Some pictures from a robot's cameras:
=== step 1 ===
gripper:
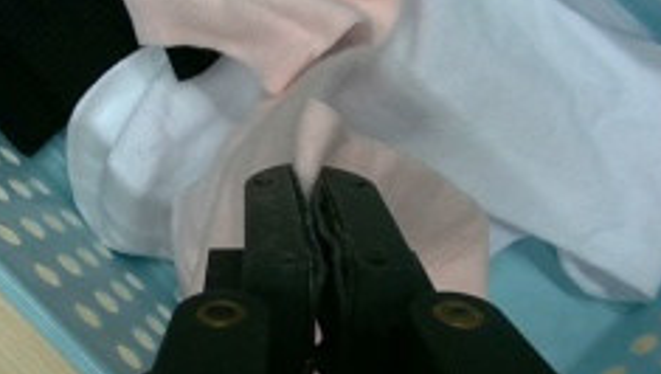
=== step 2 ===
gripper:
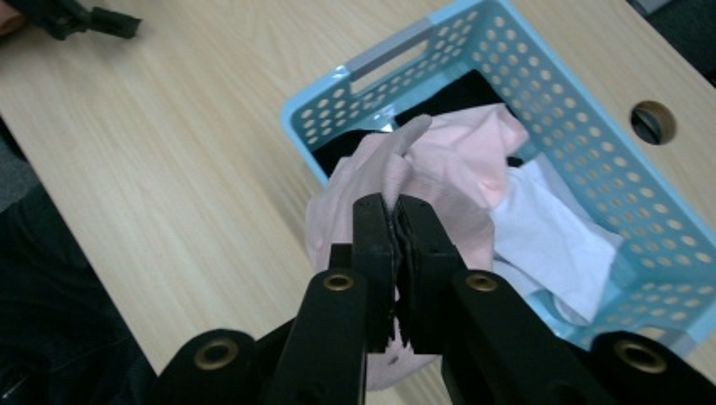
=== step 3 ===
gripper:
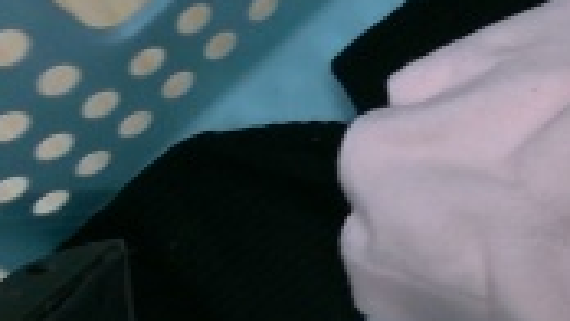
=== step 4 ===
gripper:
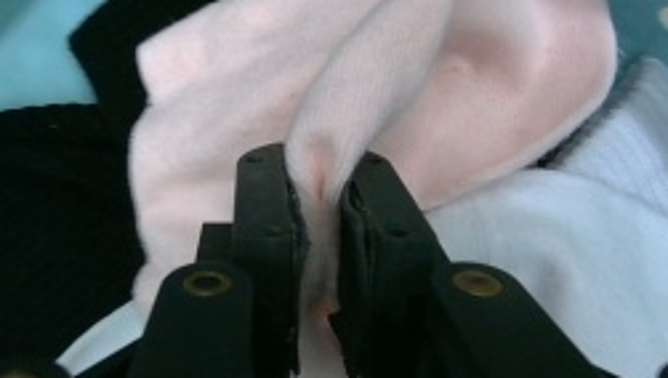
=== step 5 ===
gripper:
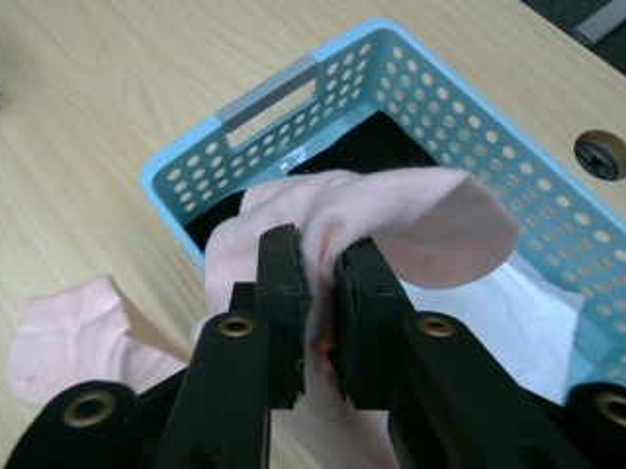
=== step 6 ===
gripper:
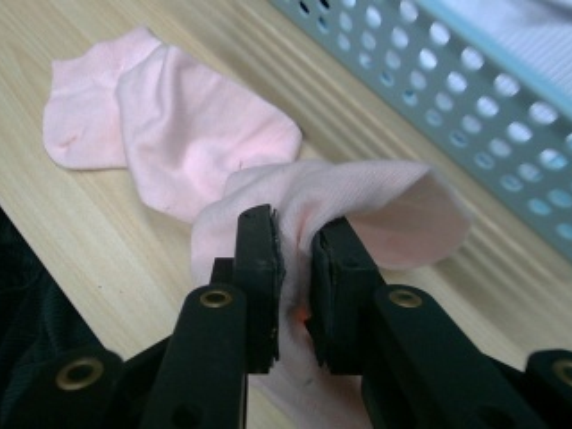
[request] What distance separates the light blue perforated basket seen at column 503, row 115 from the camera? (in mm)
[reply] 153
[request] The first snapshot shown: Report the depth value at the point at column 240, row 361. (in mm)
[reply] 63
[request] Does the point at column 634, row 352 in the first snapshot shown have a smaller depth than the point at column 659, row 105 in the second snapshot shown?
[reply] Yes.
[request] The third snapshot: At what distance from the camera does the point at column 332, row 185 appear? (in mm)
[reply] 178
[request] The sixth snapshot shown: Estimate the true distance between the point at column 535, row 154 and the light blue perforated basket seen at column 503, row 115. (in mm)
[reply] 20
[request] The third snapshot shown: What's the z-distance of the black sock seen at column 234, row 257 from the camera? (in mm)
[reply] 194
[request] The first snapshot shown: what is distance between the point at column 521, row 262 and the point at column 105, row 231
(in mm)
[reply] 149
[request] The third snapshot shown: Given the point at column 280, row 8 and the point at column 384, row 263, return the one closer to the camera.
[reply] point at column 384, row 263
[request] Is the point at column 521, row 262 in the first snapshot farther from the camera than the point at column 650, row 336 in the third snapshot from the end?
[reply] Yes.
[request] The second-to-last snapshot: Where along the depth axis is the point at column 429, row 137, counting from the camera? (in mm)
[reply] 341
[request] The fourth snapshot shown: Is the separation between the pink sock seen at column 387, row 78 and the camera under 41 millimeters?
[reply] No.
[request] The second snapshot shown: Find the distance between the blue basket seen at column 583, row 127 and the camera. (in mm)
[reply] 294
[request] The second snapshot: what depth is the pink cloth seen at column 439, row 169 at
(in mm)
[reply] 300
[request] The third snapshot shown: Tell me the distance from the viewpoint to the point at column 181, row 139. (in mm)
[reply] 209
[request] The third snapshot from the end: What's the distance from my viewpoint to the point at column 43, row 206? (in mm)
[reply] 139
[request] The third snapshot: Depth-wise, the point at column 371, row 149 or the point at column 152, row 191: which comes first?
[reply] point at column 371, row 149
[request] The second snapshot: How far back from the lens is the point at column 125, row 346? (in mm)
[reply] 369
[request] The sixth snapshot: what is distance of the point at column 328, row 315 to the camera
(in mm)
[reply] 80
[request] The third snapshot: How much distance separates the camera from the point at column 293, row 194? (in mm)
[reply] 191
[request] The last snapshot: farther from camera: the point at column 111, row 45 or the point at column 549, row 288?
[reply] point at column 111, row 45
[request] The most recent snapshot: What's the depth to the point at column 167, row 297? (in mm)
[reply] 201
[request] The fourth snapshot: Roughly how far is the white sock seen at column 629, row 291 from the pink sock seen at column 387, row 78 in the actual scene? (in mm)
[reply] 73
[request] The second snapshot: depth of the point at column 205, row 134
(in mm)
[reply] 346
